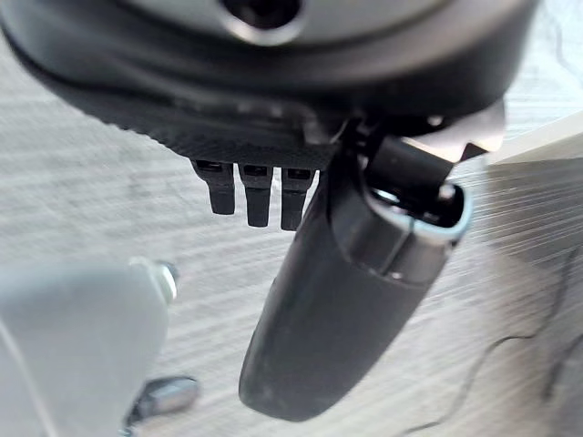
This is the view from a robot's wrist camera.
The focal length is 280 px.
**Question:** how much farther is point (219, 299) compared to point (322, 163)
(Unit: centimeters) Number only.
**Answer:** 51

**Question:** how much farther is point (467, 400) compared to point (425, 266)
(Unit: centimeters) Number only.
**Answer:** 77

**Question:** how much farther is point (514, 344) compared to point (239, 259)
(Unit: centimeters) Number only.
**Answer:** 30

